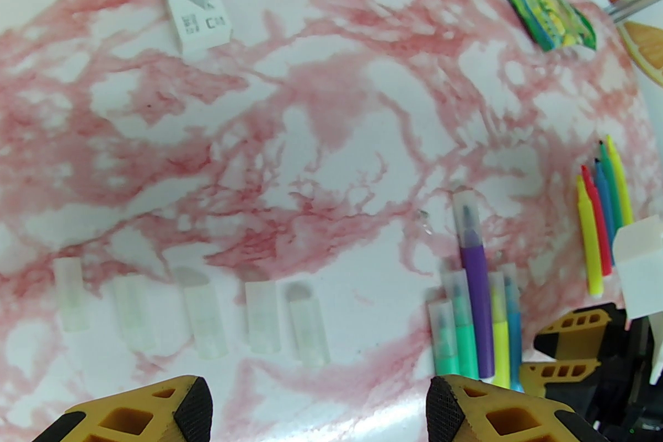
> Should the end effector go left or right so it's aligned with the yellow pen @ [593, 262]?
right
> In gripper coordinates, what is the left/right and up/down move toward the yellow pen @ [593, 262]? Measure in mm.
right 277, then down 87
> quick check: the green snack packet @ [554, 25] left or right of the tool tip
right
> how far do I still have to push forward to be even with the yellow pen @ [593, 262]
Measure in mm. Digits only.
154
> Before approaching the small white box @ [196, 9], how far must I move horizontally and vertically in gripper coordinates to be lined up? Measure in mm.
left 56, then up 103
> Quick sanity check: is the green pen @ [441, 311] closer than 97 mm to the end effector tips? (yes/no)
No.
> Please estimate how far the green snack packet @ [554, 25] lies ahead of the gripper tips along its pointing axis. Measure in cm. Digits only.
28
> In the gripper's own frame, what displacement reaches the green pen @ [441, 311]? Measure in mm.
right 85, then down 68, then forward 98
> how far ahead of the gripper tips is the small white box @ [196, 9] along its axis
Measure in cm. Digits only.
15
